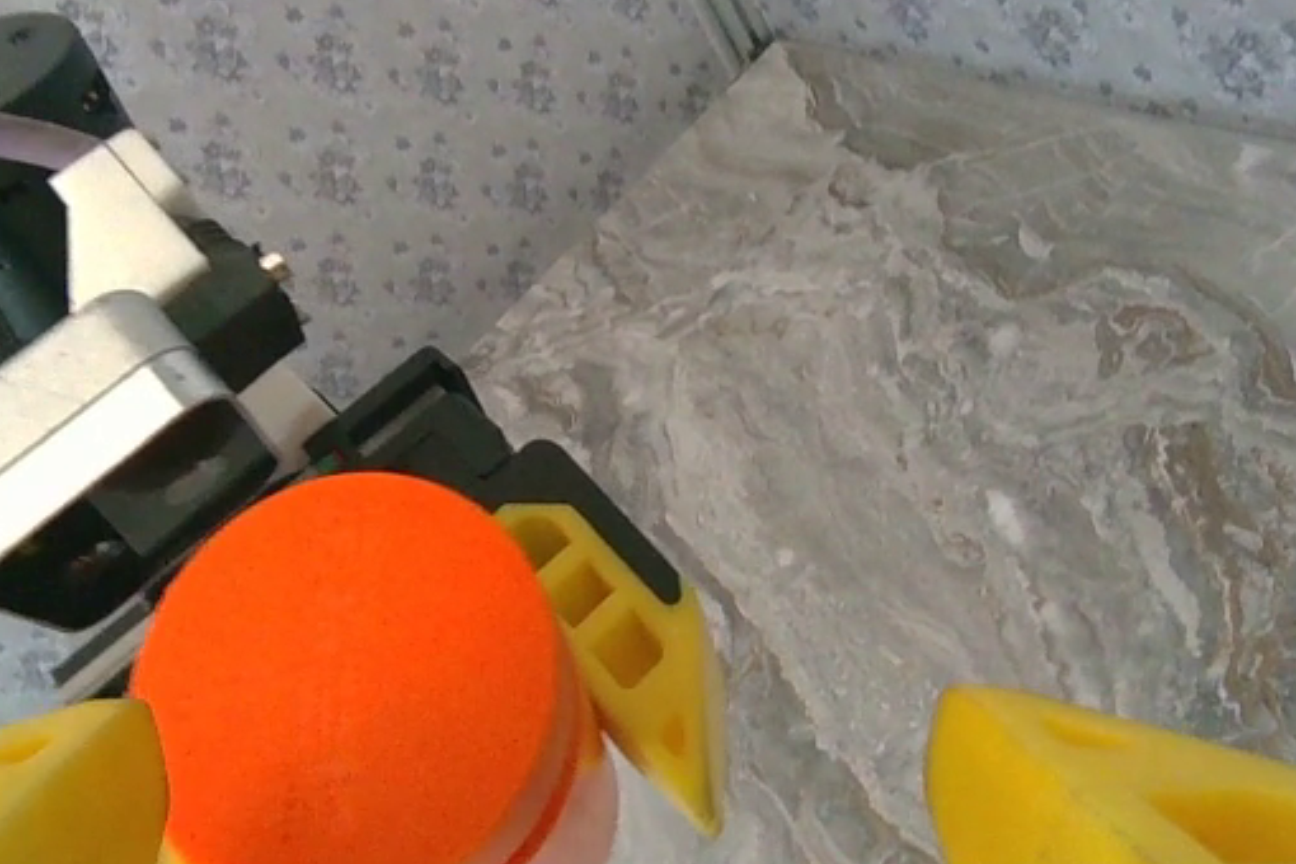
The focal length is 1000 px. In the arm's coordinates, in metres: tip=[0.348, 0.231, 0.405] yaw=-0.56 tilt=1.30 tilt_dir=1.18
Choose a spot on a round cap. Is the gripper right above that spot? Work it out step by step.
Round cap: at (354, 661)
Going straight down, the gripper lands: below the image
Offset right in the image ≈ -0.023 m
Offset up in the image ≈ 0.015 m
Image right, in the arm's axes = (cos(yaw), sin(yaw)) = (cos(-0.56), sin(-0.56)) = (0.847, -0.531)
Image up, in the arm's axes = (-sin(yaw), cos(yaw)) = (0.531, 0.847)
Move = offset right · image right + offset up · image up = -0.023 · (0.847, -0.531) + 0.015 · (0.531, 0.847) = (-0.012, 0.025) m
Target = tip + move = (0.348, 0.231) + (-0.012, 0.025) = (0.336, 0.256) m
Length of the move = √((-0.012)² + 0.025²) = 0.028 m
Lined up (within 0.02 m)? 0.028 ≥ 0.02, so no
